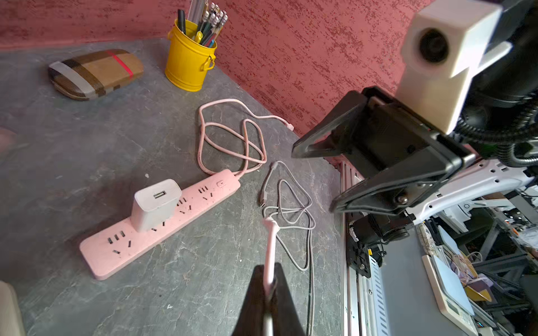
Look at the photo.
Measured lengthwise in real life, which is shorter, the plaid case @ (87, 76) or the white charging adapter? white charging adapter
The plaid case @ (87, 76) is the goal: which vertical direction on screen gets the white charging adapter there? up
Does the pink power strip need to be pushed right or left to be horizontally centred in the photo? right
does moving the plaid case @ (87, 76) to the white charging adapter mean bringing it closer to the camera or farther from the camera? closer
